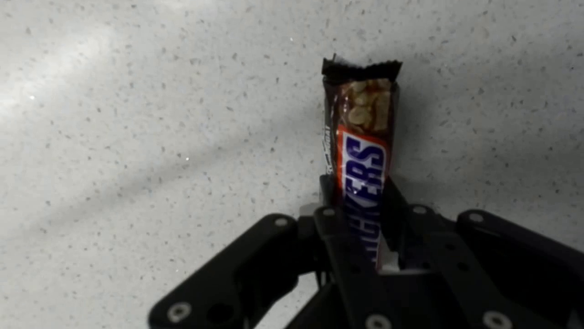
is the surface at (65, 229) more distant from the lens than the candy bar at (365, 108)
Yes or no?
yes
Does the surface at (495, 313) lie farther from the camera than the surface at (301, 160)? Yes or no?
no
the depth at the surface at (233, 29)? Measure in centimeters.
roughly 15.9 cm
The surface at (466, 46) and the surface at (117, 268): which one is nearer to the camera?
the surface at (466, 46)
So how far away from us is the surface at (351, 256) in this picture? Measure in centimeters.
roughly 9.3 cm
